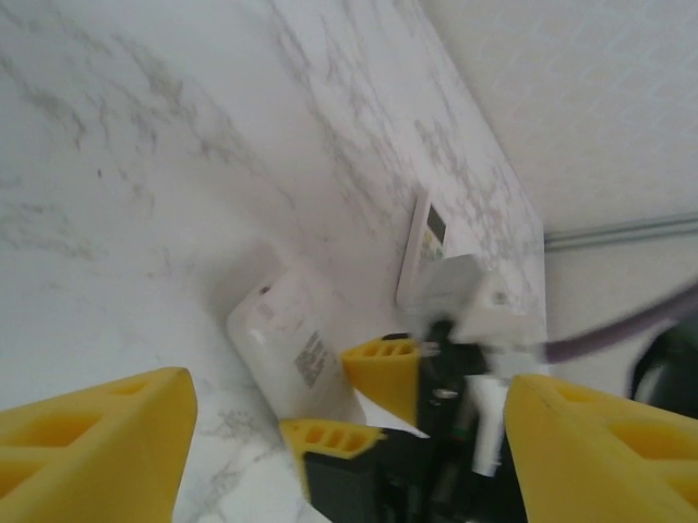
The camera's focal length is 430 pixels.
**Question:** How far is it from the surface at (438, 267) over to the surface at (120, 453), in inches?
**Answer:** around 5.8 in

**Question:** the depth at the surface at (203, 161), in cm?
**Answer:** around 23.0 cm

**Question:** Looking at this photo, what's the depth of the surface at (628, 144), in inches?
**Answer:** around 25.8 in

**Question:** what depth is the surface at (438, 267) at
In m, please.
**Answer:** around 0.188 m

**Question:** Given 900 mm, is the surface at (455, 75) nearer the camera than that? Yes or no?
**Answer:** yes

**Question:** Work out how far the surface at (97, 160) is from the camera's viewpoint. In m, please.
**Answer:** around 0.185 m

